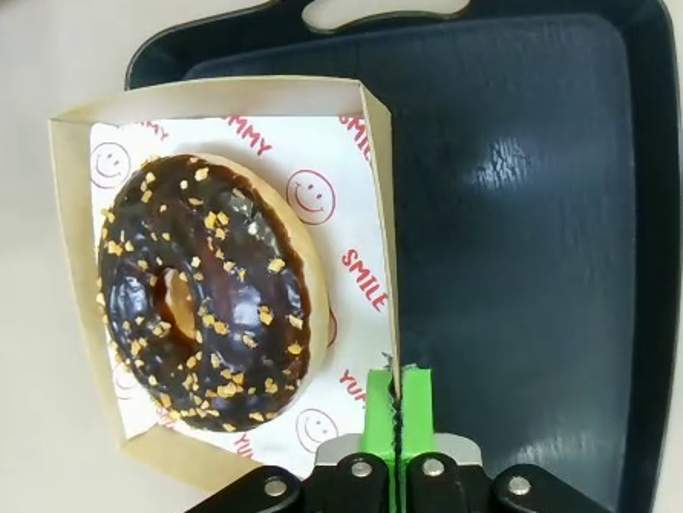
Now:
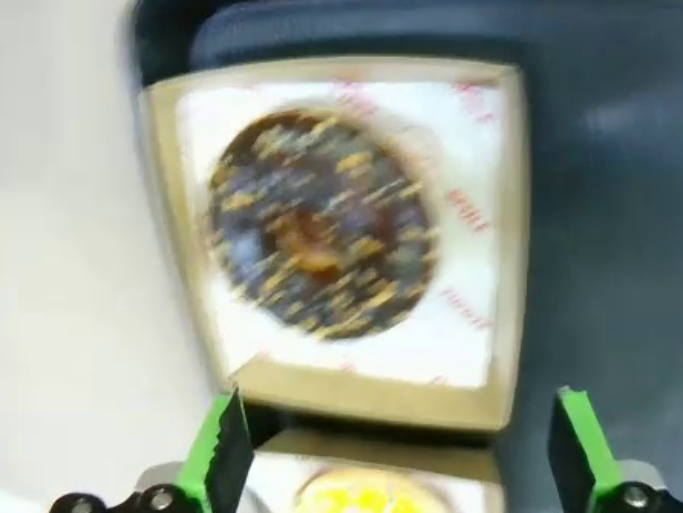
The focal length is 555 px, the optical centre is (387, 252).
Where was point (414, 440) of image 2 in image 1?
hidden
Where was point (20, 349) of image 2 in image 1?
[7, 389]
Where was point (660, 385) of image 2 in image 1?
[553, 321]
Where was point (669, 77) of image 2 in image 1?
[506, 77]
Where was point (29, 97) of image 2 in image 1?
[31, 148]
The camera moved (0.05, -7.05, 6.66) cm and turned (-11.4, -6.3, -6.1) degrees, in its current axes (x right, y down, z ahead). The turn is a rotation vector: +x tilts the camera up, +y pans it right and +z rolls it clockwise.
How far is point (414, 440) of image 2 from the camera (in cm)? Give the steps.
Same point in image 1: hidden, so can't triangulate
Depth by eye ≈ 27.4 cm
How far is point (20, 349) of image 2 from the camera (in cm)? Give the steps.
Same point in image 1: (7, 389)
Lens distortion: too large to triangulate
Depth by eye ≈ 34.7 cm
